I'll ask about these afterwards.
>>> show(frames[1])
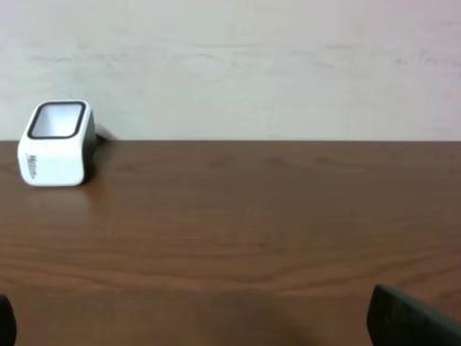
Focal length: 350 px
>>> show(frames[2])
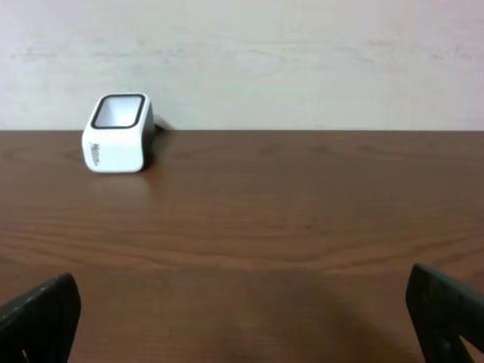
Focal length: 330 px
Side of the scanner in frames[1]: left.
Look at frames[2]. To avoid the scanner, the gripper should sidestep right.
